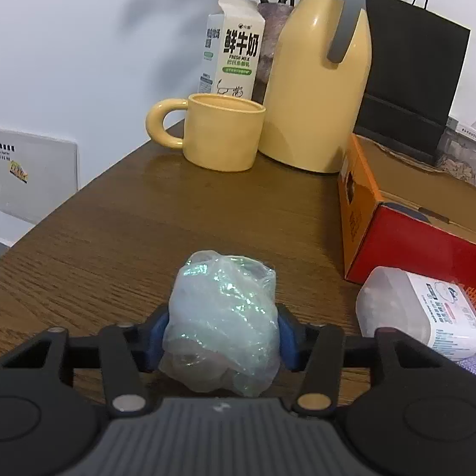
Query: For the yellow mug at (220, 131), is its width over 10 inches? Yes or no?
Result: no
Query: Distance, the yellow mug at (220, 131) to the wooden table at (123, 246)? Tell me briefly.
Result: Around 7.1 inches.
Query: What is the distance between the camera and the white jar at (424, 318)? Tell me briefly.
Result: 5.8 inches, roughly.
